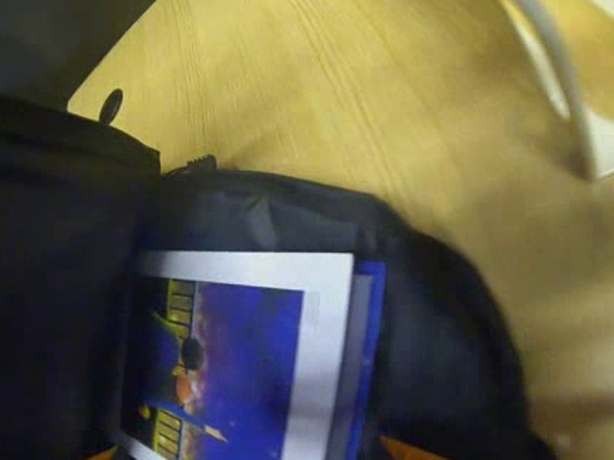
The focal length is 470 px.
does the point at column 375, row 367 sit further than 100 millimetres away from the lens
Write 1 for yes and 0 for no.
1
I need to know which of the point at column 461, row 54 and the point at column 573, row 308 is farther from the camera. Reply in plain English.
The point at column 461, row 54 is further.
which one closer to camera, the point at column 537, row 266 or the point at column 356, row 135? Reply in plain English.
Going with the point at column 537, row 266.
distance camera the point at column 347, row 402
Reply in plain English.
Somewhere near 191 millimetres.
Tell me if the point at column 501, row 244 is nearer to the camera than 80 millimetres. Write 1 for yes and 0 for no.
0
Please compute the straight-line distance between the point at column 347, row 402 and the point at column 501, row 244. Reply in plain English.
About 106 millimetres apart.
